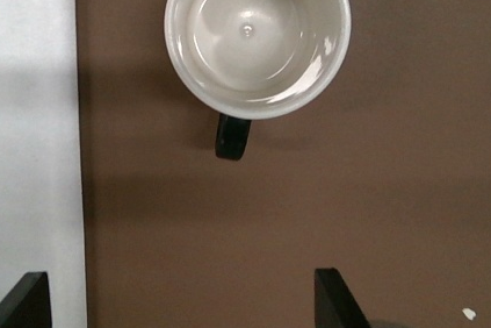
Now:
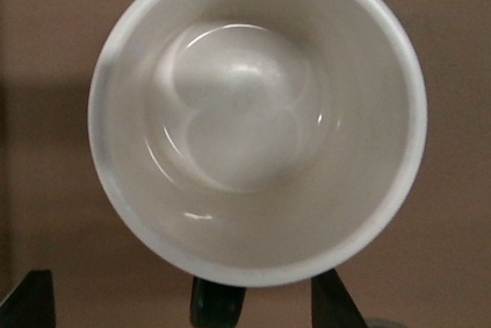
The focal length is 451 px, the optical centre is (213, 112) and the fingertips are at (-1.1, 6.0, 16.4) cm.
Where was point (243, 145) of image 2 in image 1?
[249, 59]
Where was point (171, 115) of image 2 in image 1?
[201, 40]
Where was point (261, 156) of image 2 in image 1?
[261, 66]
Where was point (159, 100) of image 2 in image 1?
[193, 27]
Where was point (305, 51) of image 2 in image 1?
out of view
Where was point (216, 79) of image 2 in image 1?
[231, 14]
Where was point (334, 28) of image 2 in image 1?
out of view
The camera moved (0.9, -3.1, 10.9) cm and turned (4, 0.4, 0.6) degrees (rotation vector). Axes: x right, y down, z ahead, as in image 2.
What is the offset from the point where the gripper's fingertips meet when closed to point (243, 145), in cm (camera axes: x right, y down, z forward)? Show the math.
Same point in image 1: (249, 59)
Lens distortion: small
Corrected for the turn = (249, 59) rotated by (-4, -0.4, -0.6) degrees = (245, 90)
Disparity in y = 90 − 145 = -55 px
Pixels from centre = 90 − 112 = -22 px
Depth = (focal length × move down − pixels from centre × move ahead) ÷ disparity = (451 × (-3.1) − (-22) × 10.9) ÷ (-55) = (-1398.1 − (-239.8)) ÷ (-55) = -1158.3 ÷ (-55) = 21.1 cm
Right of the camera = (x − centre x) × depth ÷ focal length = (243 − 213) × 21.1 ÷ 451 = 1.4 cm
Down from the camera = (y − centre y) × depth ÷ focal length = (145 − 112) × 21.1 ÷ 451 = 1.5 cm
Offset = (right, down, depth) − fingertips = (1.4, 1.5, 21.1) − (-1.1, 6.0, 16.4) = (2.5, -4.5, 4.7) cm
Between the fingers? no
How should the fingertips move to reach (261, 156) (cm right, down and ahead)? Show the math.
Same point in image 1: (261, 66)
Lens distortion: small
Corrected for the turn = (261, 66) rotated by (-4, -0.4, -0.6) degrees = (257, 97)
Disparity in y = 97 − 156 = -59 px
Pixels from centre = 97 − 112 = -15 px
Depth = (focal length × move down − pixels from centre × move ahead) ÷ disparity = (451 × (-3.1) − (-15) × 10.9) ÷ (-59) = (-1398.1 − (-163.5)) ÷ (-59) = -1234.6 ÷ (-59) = 20.9 cm
Right of the camera = (x − centre x) × depth ÷ focal length = (261 − 213) × 20.9 ÷ 451 = 2.2 cm
Down from the camera = (y − centre y) × depth ÷ focal length = (156 − 112) × 20.9 ÷ 451 = 2.0 cm
Offset = (right, down, depth) − fingertips = (2.2, 2.0, 20.9) − (-1.1, 6.0, 16.4) = (3.3, -4.0, 4.5) cm
Between the fingers? no
